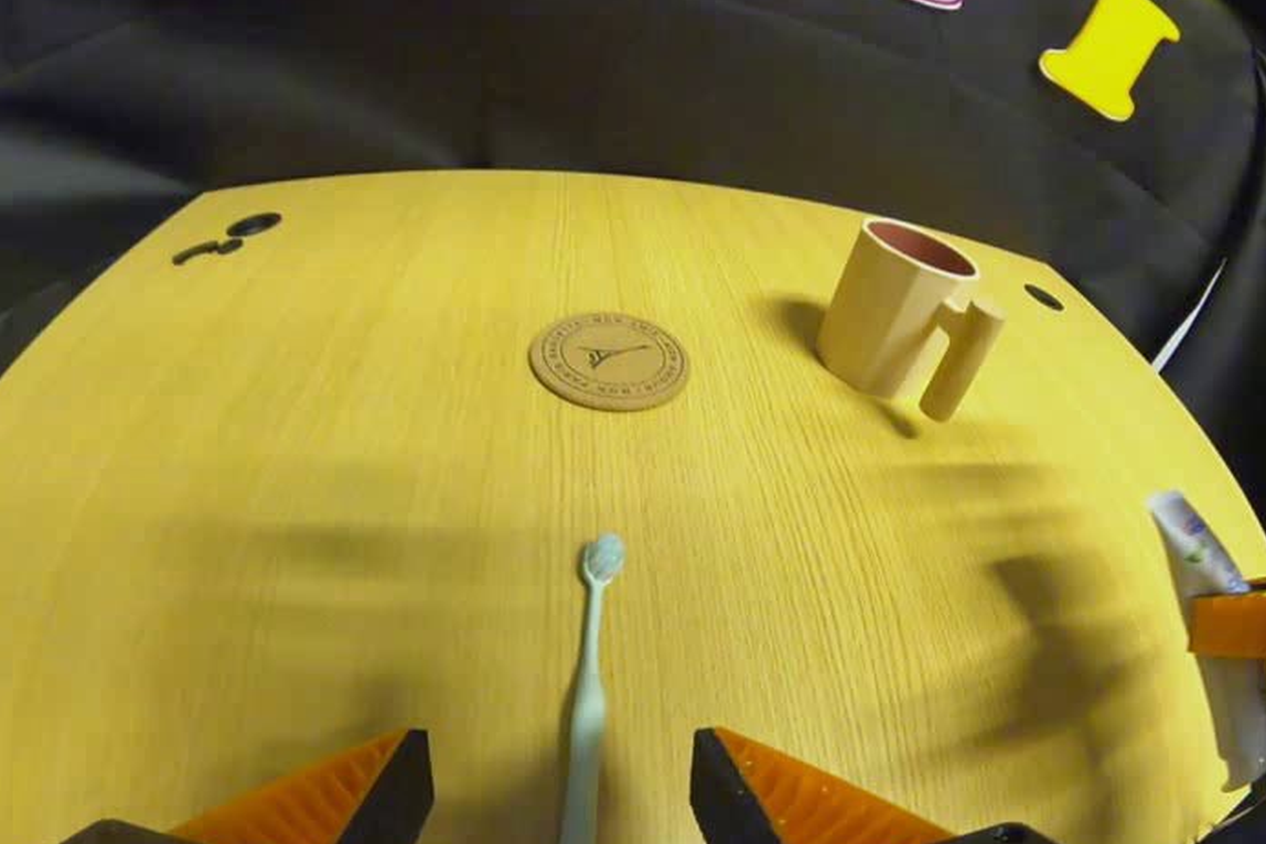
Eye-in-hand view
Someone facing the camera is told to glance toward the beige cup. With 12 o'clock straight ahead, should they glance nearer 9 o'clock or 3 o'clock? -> 9 o'clock
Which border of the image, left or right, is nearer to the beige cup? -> right
